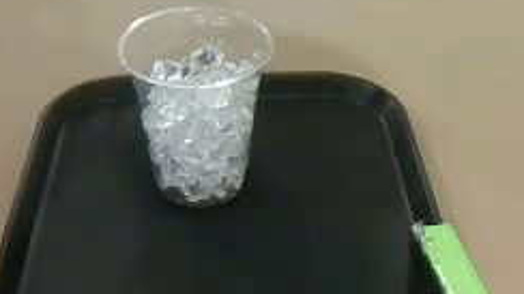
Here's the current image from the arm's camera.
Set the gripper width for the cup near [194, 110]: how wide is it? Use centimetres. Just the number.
7.2
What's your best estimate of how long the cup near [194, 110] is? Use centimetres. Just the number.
12.0
